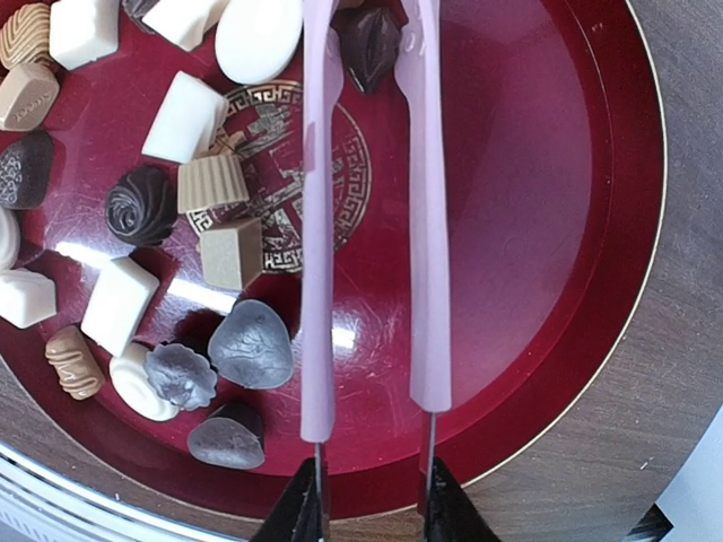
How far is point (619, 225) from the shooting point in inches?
5.43

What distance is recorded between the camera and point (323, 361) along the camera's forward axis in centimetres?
7.8

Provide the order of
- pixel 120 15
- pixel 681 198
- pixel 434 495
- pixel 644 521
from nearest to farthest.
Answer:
pixel 434 495 → pixel 120 15 → pixel 681 198 → pixel 644 521

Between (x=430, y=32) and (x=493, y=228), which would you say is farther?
(x=493, y=228)

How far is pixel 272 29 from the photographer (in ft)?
0.328

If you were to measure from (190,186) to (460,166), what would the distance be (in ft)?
0.308

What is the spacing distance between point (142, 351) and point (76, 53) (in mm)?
123

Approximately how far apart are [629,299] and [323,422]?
0.428 feet

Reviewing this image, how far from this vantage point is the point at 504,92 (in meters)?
0.128

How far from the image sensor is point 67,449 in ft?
0.530

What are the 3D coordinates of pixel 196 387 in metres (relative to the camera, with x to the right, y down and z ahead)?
(-0.064, 0.045, 0.129)

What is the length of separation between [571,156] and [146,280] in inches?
6.75

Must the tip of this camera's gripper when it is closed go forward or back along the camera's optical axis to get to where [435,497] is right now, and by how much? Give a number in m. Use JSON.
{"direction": "back", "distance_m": 0.020}

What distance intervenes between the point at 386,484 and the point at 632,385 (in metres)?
0.149

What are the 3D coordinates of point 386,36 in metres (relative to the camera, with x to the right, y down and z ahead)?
(0.006, -0.075, 0.109)

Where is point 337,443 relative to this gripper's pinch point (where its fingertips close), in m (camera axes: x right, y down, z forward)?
(-0.016, 0.026, 0.072)

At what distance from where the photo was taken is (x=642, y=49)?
4.04 inches

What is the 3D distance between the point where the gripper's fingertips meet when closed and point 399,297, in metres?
0.070

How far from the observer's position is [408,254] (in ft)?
0.466

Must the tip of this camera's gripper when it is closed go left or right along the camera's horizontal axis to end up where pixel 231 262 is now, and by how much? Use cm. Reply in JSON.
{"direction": "left", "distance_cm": 4.4}

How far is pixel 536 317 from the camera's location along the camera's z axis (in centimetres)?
15.5

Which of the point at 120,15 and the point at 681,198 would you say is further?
the point at 681,198

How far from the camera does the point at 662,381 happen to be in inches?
7.16

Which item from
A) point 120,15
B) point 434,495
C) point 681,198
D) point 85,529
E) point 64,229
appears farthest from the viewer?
point 85,529

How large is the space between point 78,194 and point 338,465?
168 mm

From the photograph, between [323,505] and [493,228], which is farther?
[493,228]

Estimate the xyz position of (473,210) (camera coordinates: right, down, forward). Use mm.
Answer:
(40, -22, 140)
